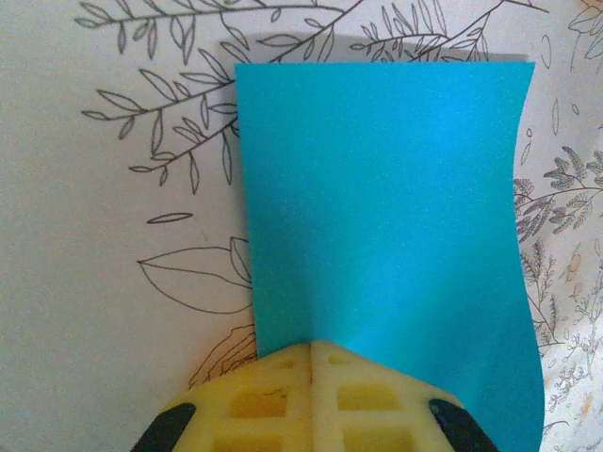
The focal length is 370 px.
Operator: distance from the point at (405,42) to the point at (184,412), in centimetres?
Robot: 8.9 centimetres
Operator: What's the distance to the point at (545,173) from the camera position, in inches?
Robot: 5.3 inches
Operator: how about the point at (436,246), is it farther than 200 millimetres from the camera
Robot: No
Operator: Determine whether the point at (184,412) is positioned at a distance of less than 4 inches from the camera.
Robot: Yes
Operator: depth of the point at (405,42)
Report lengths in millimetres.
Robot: 85 millimetres
